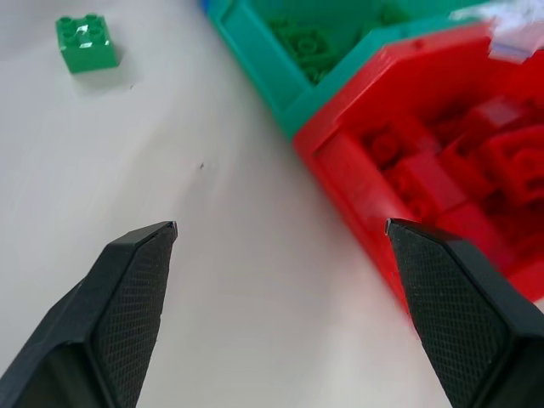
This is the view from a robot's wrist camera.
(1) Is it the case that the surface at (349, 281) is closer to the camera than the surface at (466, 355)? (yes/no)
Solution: No
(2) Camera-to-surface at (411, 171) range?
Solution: Around 6.7 in
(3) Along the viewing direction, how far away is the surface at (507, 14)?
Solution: Around 7.5 in
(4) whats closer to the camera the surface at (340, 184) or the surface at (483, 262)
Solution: The surface at (483, 262)
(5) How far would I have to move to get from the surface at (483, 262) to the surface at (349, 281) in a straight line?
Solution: Around 4.7 in
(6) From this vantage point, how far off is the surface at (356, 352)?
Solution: Around 6.6 in
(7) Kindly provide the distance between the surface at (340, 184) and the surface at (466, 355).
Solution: Around 4.7 in
